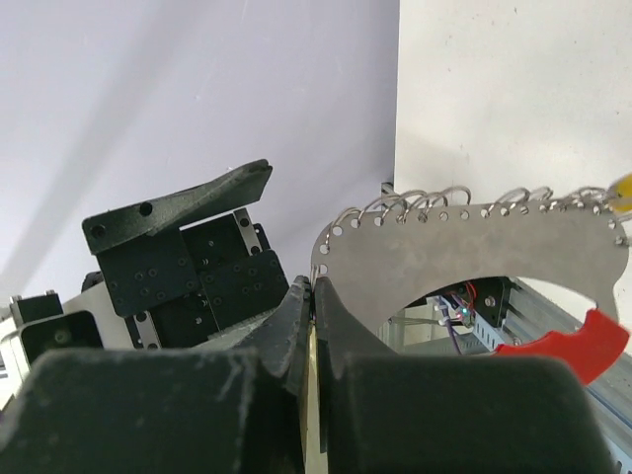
[request] Is the point at (274, 445) or is the point at (119, 157) the farther one from the camera? Return JSON.
[reply] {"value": "point at (119, 157)"}
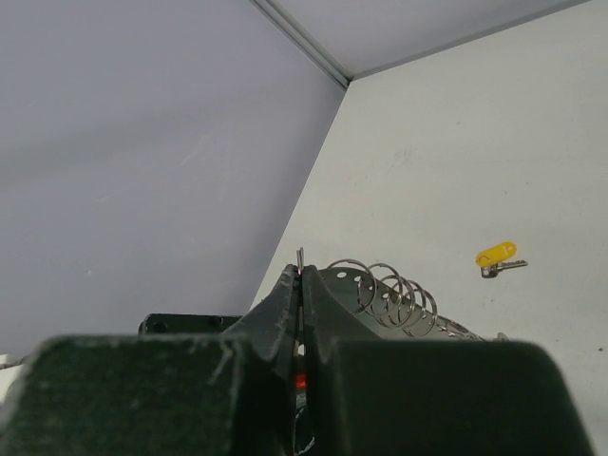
[request] Is the point at (536, 150) or is the point at (2, 290) the farther one from the camera? Return JSON.
[reply] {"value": "point at (2, 290)"}
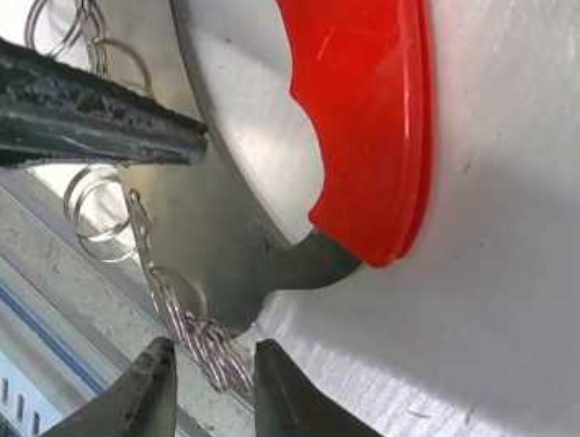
[request] Is the point at (505, 365) or is the point at (196, 315) the farther one from the camera? Return JSON.
[reply] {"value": "point at (196, 315)"}
